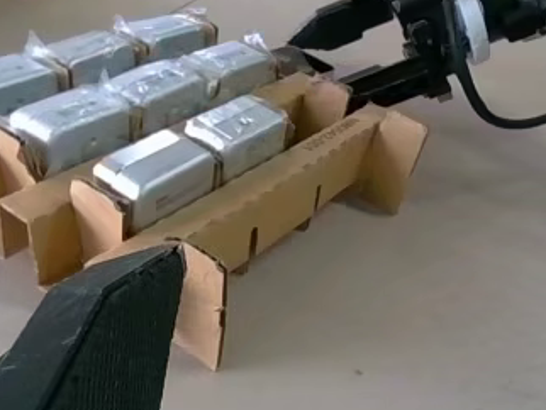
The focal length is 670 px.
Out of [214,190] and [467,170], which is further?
[467,170]

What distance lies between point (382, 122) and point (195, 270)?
0.452 ft

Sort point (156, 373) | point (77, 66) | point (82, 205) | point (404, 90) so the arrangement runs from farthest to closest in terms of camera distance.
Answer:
1. point (404, 90)
2. point (77, 66)
3. point (82, 205)
4. point (156, 373)

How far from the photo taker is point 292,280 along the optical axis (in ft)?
0.919

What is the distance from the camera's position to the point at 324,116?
0.338 metres

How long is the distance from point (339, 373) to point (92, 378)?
0.179m

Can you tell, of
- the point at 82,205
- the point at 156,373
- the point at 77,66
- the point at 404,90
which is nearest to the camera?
the point at 156,373

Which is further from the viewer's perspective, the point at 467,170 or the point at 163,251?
the point at 467,170

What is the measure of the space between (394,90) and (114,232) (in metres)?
0.185

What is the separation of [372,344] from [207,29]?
0.184m

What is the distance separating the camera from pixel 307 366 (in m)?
0.242

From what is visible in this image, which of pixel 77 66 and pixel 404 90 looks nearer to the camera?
pixel 77 66

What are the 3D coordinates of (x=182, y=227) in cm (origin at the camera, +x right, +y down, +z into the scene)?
(-3.1, 0.8, 24.2)

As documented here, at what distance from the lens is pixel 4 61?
294 millimetres

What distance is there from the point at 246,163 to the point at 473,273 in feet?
0.372

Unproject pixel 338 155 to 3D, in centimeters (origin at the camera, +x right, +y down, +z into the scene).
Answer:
(3.1, -2.3, 30.8)

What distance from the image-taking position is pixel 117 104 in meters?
0.280

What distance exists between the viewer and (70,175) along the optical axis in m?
0.261

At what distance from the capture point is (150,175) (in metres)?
0.242

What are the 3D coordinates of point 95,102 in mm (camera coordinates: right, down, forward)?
(-70, -41, 280)

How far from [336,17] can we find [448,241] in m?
0.145

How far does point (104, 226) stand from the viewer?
0.246m

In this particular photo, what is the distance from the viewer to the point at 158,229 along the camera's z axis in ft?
0.797
